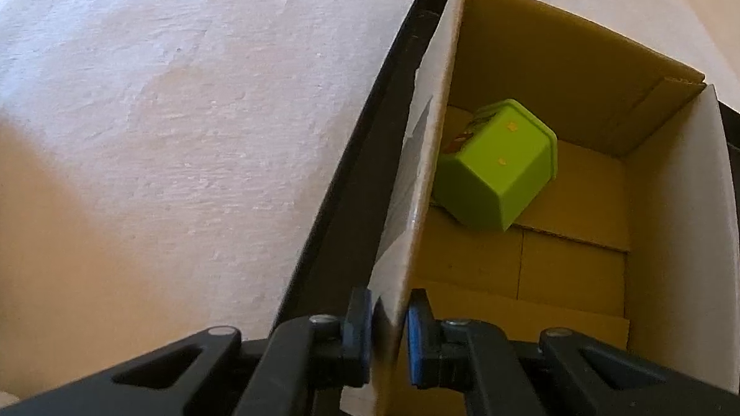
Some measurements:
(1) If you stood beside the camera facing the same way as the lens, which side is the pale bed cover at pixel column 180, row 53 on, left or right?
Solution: Left.
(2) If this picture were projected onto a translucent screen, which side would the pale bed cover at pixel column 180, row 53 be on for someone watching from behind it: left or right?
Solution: Right.
